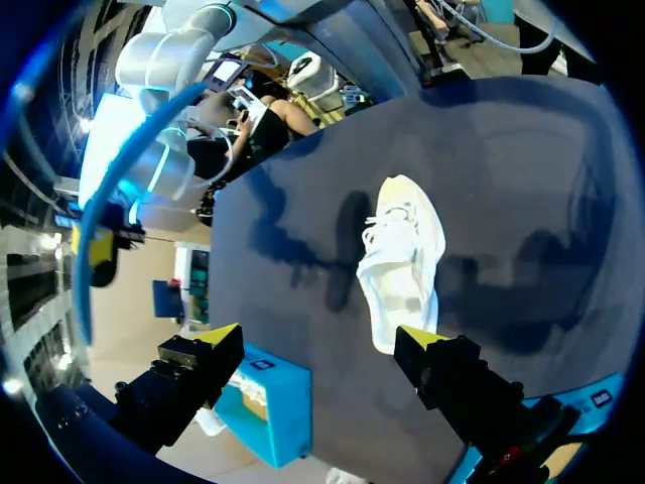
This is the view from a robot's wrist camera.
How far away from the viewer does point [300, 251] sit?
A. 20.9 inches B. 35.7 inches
A. 20.9 inches
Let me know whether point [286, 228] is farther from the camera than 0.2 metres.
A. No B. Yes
B. Yes
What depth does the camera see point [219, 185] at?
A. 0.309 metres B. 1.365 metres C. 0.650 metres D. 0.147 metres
B. 1.365 metres
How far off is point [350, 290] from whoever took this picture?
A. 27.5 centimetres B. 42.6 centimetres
B. 42.6 centimetres
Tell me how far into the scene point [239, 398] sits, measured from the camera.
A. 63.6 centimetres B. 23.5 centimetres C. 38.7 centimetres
A. 63.6 centimetres
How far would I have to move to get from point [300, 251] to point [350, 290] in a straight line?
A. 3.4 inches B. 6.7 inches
B. 6.7 inches
